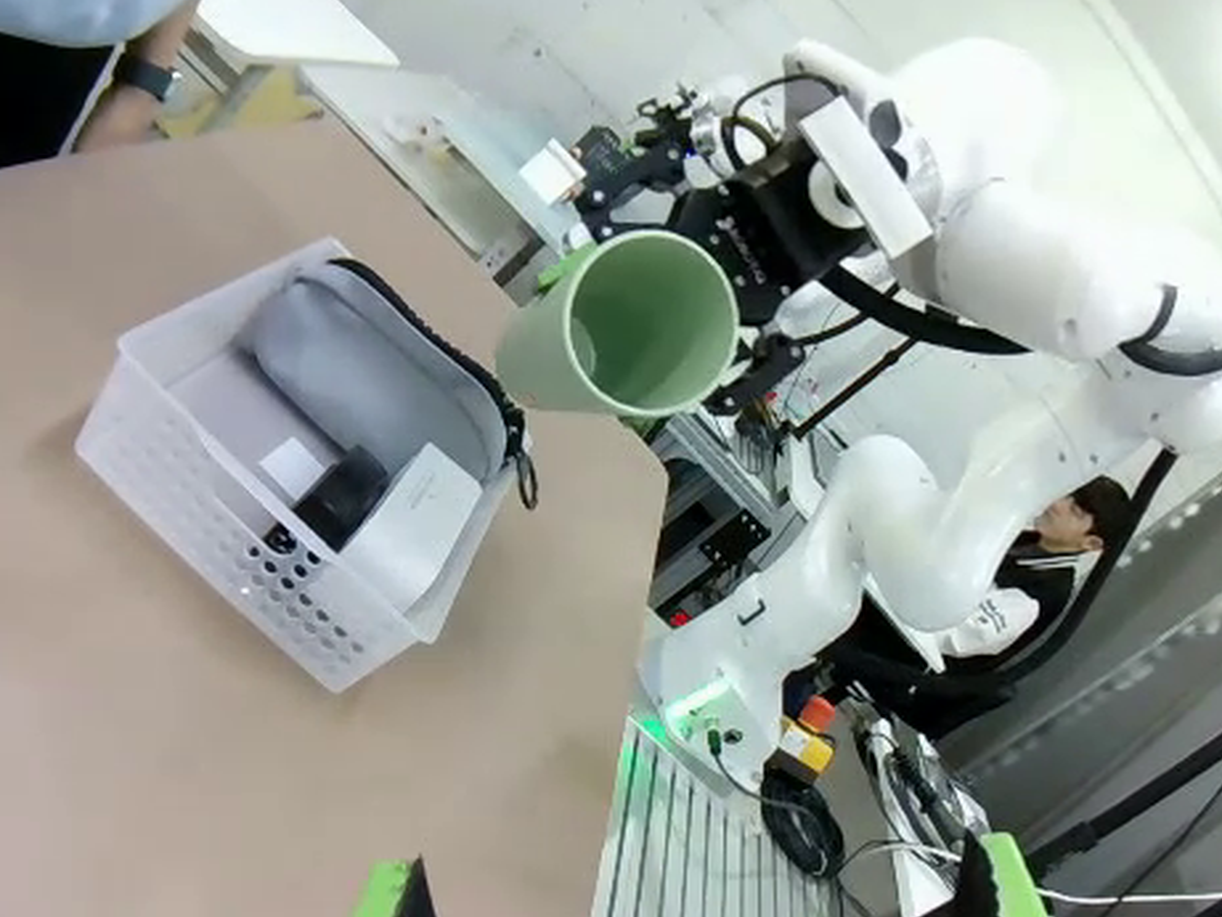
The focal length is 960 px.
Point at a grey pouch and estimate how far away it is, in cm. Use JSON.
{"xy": [337, 337], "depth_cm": 60.0}
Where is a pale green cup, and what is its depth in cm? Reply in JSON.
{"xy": [632, 335], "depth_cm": 49.4}
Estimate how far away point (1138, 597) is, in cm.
343.8
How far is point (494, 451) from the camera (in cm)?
63.0
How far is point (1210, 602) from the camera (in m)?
3.180
